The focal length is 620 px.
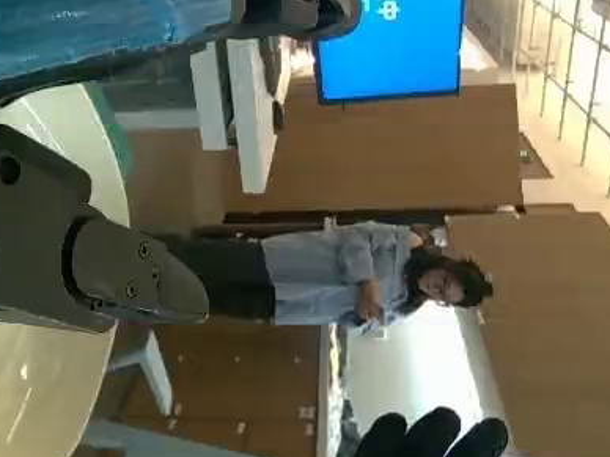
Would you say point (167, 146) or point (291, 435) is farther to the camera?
point (167, 146)

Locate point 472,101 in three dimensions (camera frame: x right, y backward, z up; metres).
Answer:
(1.055, -3.956, 0.812)

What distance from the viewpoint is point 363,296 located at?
2196 millimetres

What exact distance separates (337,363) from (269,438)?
0.47 meters

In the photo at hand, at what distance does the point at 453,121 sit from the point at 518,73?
1323mm

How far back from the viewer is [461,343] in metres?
2.76

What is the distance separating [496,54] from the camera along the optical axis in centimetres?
492.8

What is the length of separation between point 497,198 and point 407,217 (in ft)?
1.82

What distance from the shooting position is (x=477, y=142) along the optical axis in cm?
392.1

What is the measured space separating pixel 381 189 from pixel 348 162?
270mm

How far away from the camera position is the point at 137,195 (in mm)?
2611

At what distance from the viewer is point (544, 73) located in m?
4.83

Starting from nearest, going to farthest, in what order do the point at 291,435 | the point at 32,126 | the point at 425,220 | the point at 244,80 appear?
the point at 32,126 → the point at 244,80 → the point at 291,435 → the point at 425,220

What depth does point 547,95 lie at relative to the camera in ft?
15.94

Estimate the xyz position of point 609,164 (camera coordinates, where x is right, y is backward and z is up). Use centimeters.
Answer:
(199.1, -419.6, 43.2)

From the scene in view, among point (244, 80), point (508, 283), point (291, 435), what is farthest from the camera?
point (508, 283)

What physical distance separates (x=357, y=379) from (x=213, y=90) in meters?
1.67

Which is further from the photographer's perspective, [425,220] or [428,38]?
[425,220]

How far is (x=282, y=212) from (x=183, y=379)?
1.63 meters

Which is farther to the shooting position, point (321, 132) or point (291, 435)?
point (321, 132)

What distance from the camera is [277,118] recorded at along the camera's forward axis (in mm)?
1679

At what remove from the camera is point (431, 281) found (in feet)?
7.31

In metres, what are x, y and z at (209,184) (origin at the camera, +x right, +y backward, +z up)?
(-0.594, -3.798, 0.276)
